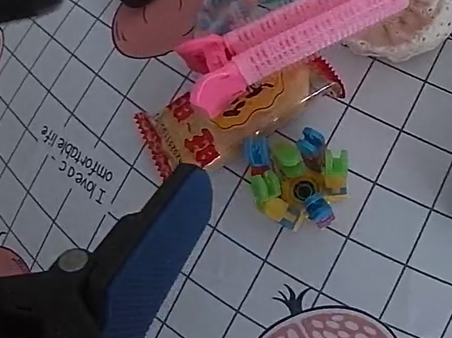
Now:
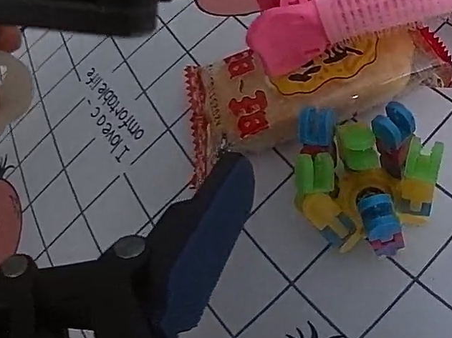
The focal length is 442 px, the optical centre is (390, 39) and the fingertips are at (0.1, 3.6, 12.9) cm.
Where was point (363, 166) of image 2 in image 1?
[297, 174]
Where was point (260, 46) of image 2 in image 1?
[201, 102]
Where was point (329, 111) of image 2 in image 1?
[263, 139]
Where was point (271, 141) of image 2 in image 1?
[222, 163]
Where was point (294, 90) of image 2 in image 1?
[230, 124]
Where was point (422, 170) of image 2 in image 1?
[338, 170]
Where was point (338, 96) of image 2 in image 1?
[264, 124]
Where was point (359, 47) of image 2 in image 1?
[270, 81]
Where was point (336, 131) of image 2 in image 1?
[270, 151]
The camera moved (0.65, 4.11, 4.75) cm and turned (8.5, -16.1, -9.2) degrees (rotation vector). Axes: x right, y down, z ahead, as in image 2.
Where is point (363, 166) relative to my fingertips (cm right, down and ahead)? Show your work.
Match in image 1: (297, 174)
Lens distortion: small
Without the rotation = (297, 174) rotated by (-8.5, 16.1, 9.2) degrees = (394, 238)
Shift in y = 238 - 166 = 72 px
Pixels from centre = 238 - 39 = 199 px
Depth = (focal length · move down - pixels from centre · move ahead) / shift = (442 · 4.11 - 199 · 4.75) / 72 = (1816.62 - 945.25) / 72 = 871.37 / 72 = 12.1 cm
Right of the camera = (x - centre x) · depth / focal length = (363 - 390) · 12.1 / 442 = -0.7 cm
Down from the camera = (y - centre y) · depth / focal length = (166 - 39) · 12.1 / 442 = 3.5 cm
From the fingertips = (right, down, depth) - fingertips = (-0.7, 3.5, 12.1) - (0.1, 3.6, 12.9) = (-0.8, -0.1, -0.8) cm
Is that point where the fingertips would close? yes
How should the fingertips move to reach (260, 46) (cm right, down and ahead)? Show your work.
Match in image 1: (201, 102)
Lens distortion: noticeable, but triangulation still works here
Without the rotation = (201, 102) rotated by (-8.5, 16.1, 9.2) degrees = (320, 143)
Shift in y = 143 - 46 = 97 px
Pixels from centre = 143 - 39 = 104 px
Depth = (focal length · move down - pixels from centre · move ahead) / shift = (442 · 4.11 - 104 · 4.75) / 97 = (1816.62 - 494) / 97 = 1322.62 / 97 = 13.6 cm
Right of the camera ≈ -4.2 cm
Down from the camera ≈ 0.2 cm
From the fingertips = (right, down, depth) - fingertips = (-4.2, 0.2, 13.6) - (0.1, 3.6, 12.9) = (-4.3, -3.4, 0.7) cm
Is that point where the fingertips would close? no
